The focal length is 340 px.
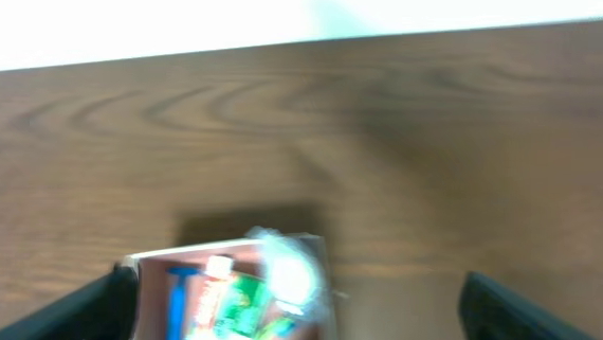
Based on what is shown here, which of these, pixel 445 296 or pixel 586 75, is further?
pixel 586 75

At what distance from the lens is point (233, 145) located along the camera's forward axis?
477mm

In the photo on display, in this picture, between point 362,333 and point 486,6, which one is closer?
point 362,333

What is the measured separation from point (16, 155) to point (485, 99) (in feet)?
2.215

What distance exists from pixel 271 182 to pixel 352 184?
0.108 m

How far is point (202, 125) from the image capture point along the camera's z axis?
48.9cm

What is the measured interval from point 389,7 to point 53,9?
0.421 meters

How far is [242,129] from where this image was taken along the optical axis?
484mm

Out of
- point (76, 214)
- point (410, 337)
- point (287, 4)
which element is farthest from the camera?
point (76, 214)

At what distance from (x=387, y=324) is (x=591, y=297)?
0.237m

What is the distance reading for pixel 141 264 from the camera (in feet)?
1.167

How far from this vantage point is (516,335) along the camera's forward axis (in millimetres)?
71

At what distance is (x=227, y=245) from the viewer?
35.1cm

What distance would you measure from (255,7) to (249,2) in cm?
1.3

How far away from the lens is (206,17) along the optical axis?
43.8 cm

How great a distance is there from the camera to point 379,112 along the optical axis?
48.2 cm

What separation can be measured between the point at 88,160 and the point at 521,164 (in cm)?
59.0

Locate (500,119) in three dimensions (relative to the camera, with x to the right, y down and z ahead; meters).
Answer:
(0.272, -0.069, 0.470)

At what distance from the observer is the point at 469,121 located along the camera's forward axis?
0.471 meters

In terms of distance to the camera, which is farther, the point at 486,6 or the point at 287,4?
the point at 486,6

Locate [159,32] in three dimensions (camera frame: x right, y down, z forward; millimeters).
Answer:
(-193, -187, 463)

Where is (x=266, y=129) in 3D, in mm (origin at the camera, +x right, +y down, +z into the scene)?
(-50, -56, 482)

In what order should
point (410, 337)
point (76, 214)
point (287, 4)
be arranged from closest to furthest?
point (410, 337) < point (287, 4) < point (76, 214)
